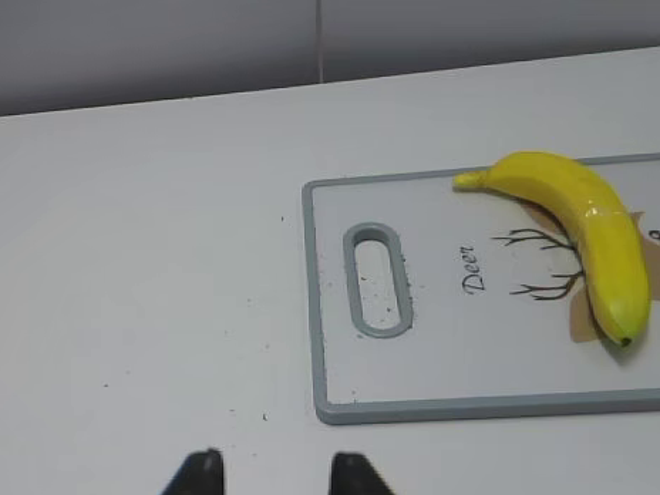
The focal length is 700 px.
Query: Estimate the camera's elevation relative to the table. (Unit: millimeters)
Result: 344
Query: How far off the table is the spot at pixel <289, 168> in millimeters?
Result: 0
